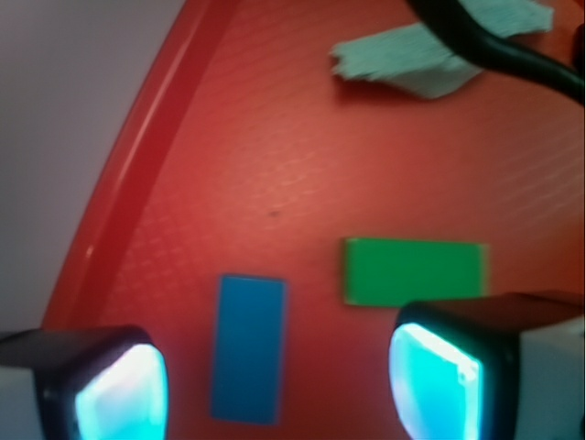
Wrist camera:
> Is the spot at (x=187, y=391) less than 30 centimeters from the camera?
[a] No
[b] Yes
[b]
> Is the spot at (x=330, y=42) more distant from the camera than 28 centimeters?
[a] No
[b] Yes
[a]
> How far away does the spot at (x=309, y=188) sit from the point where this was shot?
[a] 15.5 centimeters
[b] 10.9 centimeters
[a]
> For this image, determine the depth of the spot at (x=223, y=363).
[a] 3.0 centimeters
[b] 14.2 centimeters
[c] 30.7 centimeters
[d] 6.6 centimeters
[b]
